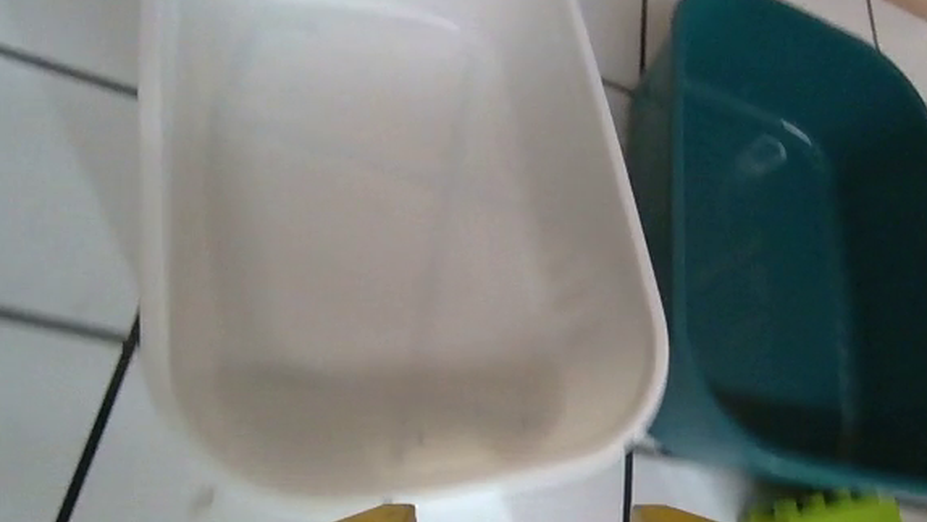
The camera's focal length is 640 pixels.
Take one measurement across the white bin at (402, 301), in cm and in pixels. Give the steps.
Real size ≈ 16.0 cm
Opposite edges: (145, 209), (632, 206)
Apparent size = √((632 - 145)² + (209 - 206)²) = 487 px
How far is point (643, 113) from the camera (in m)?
0.320
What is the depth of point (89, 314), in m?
0.220
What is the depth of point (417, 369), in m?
0.253
